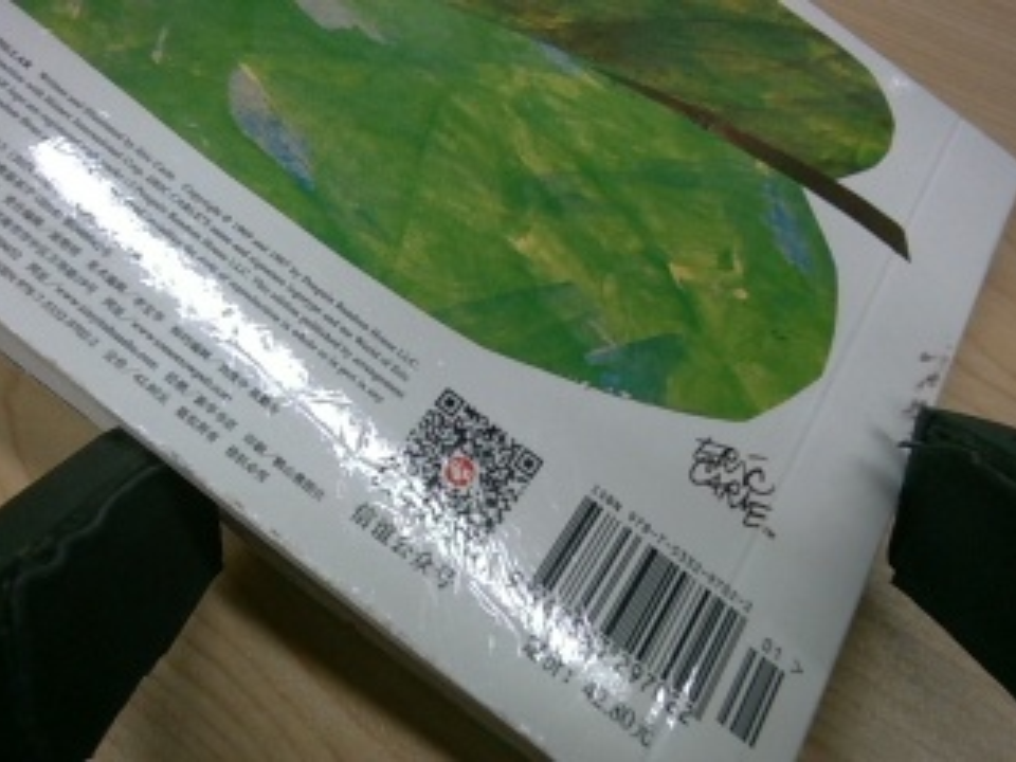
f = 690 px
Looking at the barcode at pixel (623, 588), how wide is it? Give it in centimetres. 1.1 cm wide.
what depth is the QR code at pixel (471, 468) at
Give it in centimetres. 7.7 cm from the camera.
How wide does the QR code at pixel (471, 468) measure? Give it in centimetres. Something like 1.3 cm.
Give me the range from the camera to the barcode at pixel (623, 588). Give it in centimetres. About 7.3 cm.
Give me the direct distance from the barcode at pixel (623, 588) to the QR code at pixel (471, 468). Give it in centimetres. I'd say 2.1 cm.
